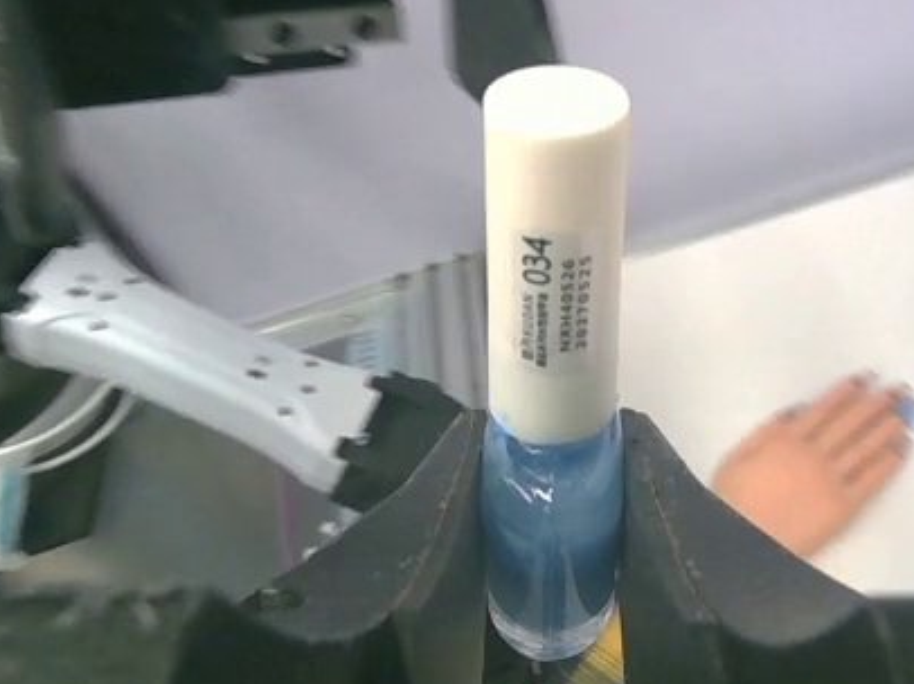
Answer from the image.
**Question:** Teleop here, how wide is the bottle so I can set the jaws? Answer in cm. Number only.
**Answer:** 1.6

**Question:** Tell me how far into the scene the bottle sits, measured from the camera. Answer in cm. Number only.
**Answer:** 8.8

